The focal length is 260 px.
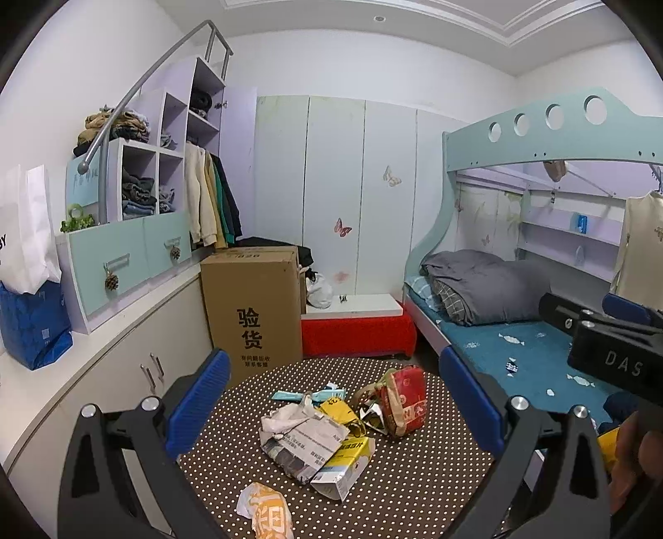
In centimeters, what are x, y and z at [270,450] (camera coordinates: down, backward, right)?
(26.9, -31.9, -9.8)

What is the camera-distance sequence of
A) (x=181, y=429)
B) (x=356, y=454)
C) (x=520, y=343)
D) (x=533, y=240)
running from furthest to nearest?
1. (x=533, y=240)
2. (x=520, y=343)
3. (x=356, y=454)
4. (x=181, y=429)

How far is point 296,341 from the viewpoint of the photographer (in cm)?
123.4

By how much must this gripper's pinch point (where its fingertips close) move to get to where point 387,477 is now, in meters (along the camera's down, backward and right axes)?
(0.268, -0.159, 0.082)

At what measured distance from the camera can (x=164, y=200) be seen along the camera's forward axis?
0.952 m

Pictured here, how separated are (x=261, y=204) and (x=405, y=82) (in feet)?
4.801

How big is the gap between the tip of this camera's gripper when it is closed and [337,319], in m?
1.498

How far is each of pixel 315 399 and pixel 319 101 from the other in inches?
71.47

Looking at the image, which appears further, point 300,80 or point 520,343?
point 300,80

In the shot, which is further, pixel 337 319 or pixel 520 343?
pixel 337 319

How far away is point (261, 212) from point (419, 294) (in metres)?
1.249

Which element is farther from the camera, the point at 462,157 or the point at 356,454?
the point at 462,157

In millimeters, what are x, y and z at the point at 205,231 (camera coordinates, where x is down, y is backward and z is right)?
(-229, -1171, -654)

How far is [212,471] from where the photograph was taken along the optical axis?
27.5 centimetres

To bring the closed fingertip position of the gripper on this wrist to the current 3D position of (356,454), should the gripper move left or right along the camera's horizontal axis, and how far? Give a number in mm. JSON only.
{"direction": "right", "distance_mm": 32}

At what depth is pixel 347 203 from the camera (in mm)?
1733

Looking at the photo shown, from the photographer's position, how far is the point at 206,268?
3.455 ft

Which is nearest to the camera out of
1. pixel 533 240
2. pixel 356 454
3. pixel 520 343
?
pixel 356 454

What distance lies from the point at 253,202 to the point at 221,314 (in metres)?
0.853

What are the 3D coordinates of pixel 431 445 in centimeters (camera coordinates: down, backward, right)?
(28.8, -34.0, 16.8)

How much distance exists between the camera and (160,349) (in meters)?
0.716

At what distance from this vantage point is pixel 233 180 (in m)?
1.531

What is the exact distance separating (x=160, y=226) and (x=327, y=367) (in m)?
0.861

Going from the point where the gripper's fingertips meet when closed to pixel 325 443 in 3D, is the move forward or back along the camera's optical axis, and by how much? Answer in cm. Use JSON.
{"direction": "forward", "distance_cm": 17.9}

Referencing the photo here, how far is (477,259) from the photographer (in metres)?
1.691

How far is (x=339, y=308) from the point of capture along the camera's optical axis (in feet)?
5.462

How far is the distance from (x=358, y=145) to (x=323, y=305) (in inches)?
44.87
